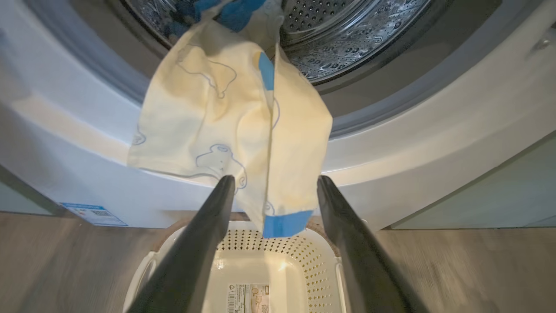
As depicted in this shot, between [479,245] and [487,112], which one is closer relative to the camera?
[487,112]

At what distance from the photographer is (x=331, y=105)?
0.225 metres

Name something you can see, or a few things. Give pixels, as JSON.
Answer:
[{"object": "drum", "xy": [347, 39]}]

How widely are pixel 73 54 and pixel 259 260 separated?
0.442 metres

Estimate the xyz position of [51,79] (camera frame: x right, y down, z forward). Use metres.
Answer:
(-0.187, -0.059, 0.163)

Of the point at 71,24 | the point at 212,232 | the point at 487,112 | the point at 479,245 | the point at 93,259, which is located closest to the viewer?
the point at 212,232

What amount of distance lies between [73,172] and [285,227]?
0.262 m

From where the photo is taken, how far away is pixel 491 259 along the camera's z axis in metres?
0.541

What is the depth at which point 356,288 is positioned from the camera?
0.059 metres

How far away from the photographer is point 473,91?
18.2cm

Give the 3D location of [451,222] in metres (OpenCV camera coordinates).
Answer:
(0.390, 0.161, 0.464)

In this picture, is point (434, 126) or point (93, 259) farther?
point (93, 259)

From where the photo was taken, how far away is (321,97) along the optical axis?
0.793 feet

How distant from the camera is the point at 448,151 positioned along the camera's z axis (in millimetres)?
226

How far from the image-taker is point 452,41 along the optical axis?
0.516 ft

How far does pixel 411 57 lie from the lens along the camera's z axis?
0.628 ft

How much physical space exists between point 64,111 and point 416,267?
0.693 meters

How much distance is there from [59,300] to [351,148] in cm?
57.6
